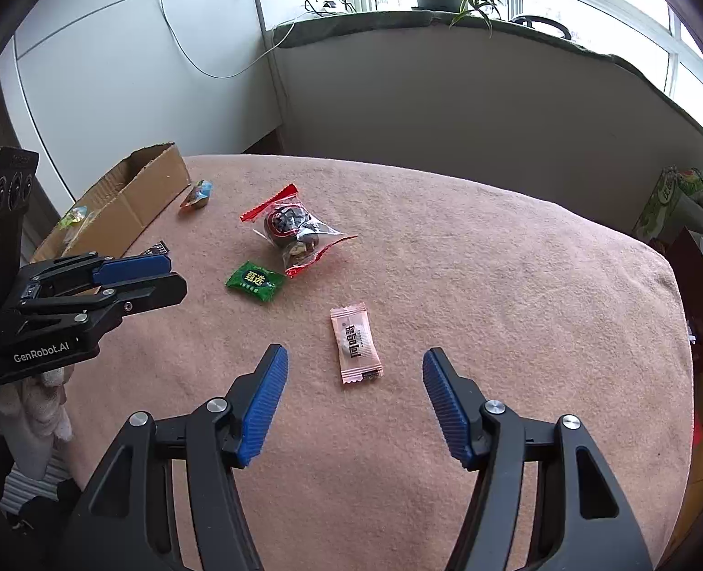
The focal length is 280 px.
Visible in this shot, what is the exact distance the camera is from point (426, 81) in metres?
0.495

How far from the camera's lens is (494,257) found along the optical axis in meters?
0.188

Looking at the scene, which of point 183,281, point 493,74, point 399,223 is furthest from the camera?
point 493,74

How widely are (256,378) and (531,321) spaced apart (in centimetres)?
16.3

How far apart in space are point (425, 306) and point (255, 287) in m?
0.115

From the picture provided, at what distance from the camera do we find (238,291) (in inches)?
7.68

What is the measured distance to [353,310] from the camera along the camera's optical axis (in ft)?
0.569

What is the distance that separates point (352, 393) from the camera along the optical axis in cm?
14.4

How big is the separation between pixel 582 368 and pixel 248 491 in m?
0.210

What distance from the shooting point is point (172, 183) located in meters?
0.287

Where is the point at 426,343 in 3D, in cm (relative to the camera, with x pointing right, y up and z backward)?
(4.4, -3.4, -15.7)

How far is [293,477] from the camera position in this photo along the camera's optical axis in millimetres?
116

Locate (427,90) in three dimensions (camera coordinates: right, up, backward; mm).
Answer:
(175, 448, -512)

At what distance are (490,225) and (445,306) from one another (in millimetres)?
92

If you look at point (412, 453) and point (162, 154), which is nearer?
point (412, 453)

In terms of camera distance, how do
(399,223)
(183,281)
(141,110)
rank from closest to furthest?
(183,281)
(399,223)
(141,110)

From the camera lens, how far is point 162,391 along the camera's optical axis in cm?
14.8

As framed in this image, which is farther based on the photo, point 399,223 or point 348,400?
point 399,223

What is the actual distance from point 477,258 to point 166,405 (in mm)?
238

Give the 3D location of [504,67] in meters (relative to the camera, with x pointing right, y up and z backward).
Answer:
(0.324, 0.459, -0.387)

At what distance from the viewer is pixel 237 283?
0.193 meters

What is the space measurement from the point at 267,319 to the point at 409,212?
0.141 meters
